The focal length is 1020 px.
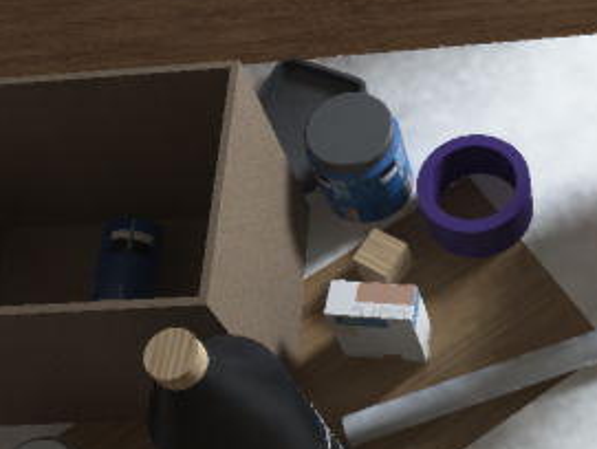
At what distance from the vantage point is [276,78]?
103.4 centimetres

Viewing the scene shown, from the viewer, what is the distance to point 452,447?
816mm

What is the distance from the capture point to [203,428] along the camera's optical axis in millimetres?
590

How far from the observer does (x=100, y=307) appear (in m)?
0.70

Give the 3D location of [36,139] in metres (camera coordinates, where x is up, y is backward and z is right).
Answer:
(0.070, -0.887, -0.213)

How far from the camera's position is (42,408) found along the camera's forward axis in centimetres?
88.3

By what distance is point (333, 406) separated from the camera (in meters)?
0.86

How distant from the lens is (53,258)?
39.40 inches

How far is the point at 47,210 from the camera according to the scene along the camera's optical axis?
991 mm

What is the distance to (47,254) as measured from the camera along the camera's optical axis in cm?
100.5

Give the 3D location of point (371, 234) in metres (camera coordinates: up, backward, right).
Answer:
(-0.009, -0.891, 0.063)

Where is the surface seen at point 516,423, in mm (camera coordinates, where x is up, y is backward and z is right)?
(-161, -812, 175)
